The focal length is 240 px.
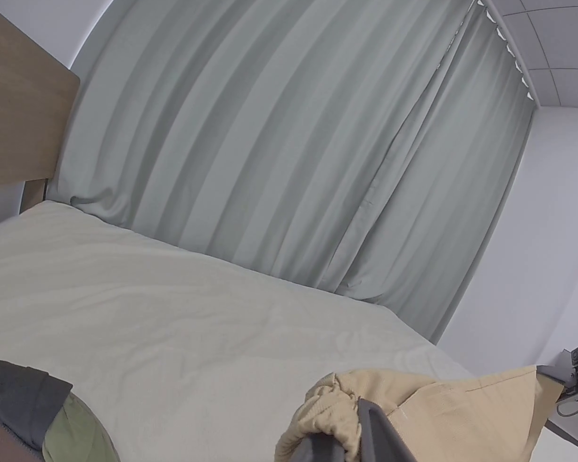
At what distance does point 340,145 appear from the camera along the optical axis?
1208 mm

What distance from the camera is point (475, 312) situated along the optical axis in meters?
1.60

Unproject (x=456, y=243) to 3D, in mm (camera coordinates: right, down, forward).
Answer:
(1273, 54, 1597)

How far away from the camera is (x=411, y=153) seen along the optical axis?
4.248 feet

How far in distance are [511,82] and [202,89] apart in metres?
2.39

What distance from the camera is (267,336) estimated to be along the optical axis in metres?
0.62

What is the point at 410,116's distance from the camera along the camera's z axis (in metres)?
1.27

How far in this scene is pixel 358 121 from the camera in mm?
1219

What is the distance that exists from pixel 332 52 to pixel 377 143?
527 millimetres

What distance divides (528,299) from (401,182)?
1.48 m

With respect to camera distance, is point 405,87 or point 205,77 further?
point 405,87

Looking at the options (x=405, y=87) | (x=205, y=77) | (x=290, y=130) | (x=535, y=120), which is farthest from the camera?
(x=535, y=120)

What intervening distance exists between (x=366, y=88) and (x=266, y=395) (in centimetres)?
136.7

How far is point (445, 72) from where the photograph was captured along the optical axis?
1.22 meters

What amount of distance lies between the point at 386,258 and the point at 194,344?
1261 millimetres

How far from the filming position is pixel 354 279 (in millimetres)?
1423

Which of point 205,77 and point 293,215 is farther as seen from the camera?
point 293,215

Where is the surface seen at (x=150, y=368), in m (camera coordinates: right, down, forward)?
(-0.247, 0.216, 0.358)

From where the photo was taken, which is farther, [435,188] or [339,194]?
[435,188]

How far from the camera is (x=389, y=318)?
1.30 metres

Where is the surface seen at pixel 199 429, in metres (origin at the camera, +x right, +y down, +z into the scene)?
(-0.144, 0.271, 0.277)

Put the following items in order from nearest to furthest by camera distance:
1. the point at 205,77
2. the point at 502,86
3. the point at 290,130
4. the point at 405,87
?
the point at 205,77 → the point at 290,130 → the point at 405,87 → the point at 502,86

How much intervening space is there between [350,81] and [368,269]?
1051 mm
